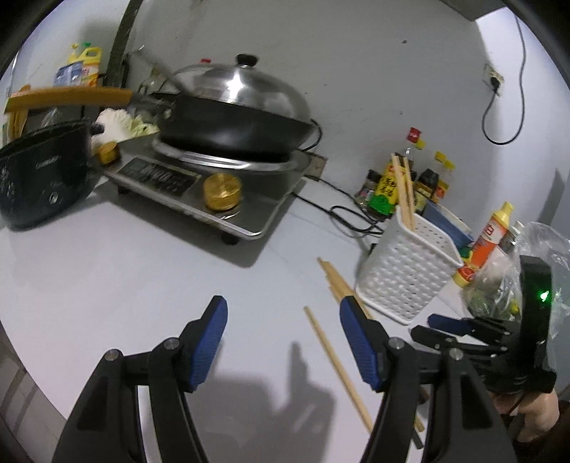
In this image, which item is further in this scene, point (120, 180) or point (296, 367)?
point (120, 180)

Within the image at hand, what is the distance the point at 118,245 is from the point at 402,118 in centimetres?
71.4

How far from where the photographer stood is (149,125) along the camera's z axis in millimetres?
420

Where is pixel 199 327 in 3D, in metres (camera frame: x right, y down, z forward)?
(-0.036, 0.037, 0.087)

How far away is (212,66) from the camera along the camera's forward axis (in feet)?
0.796

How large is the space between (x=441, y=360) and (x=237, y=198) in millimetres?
217

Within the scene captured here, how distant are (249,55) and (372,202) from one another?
0.451 meters

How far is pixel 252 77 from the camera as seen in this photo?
259 millimetres

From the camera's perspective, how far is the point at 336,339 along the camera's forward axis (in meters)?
0.215

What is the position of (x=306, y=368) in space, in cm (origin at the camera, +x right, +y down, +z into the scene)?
(2.3, 11.8, 18.0)

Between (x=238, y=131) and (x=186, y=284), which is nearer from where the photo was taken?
(x=186, y=284)

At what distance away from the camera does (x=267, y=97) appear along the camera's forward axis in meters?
0.267

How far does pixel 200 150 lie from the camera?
279 mm

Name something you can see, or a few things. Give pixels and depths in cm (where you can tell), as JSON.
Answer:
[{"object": "dark rice cooker", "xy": [39, 178]}, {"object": "induction cooker", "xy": [214, 185], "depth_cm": 21.1}, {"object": "basket", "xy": [406, 271], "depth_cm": 22.7}, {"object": "lidded black wok", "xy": [235, 117], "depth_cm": 23.7}]

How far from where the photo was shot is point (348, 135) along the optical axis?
559mm

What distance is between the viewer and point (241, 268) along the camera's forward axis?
0.261 meters

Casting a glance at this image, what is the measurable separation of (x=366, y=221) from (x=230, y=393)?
471mm

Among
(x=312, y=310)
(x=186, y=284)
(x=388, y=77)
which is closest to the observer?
(x=186, y=284)
